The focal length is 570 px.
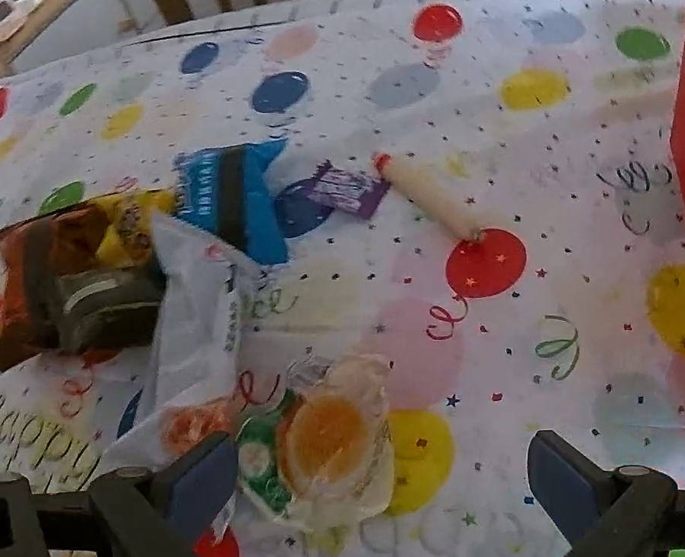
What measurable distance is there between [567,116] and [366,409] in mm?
208

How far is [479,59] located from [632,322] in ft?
0.713

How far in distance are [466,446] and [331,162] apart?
0.182m

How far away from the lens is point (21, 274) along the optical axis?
261 millimetres

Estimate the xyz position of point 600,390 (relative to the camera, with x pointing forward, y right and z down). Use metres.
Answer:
(0.195, 0.096, 0.041)

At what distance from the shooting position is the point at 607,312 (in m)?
0.215

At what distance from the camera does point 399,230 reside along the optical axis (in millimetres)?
274

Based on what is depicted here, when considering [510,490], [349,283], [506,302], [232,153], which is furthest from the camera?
[232,153]

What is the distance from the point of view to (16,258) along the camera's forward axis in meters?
0.267

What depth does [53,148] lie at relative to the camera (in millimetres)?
442

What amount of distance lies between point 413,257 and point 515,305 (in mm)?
54

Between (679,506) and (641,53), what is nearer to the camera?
(679,506)

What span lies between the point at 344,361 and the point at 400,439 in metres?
0.036

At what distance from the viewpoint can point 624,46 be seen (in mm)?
328

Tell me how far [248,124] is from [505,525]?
0.961 ft

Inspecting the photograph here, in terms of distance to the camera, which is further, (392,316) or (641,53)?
(641,53)

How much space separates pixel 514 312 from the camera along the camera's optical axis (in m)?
0.228

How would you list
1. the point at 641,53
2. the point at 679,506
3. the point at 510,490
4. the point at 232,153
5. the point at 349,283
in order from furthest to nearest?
the point at 641,53 > the point at 232,153 > the point at 349,283 > the point at 510,490 > the point at 679,506

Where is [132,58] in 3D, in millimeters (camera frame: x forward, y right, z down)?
(501, -206, -214)

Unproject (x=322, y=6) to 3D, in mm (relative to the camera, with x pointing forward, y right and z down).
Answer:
(456, -20, -235)

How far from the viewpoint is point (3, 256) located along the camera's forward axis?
11.37 inches

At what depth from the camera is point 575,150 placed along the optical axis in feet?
0.910

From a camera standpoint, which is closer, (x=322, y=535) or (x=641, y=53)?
(x=322, y=535)
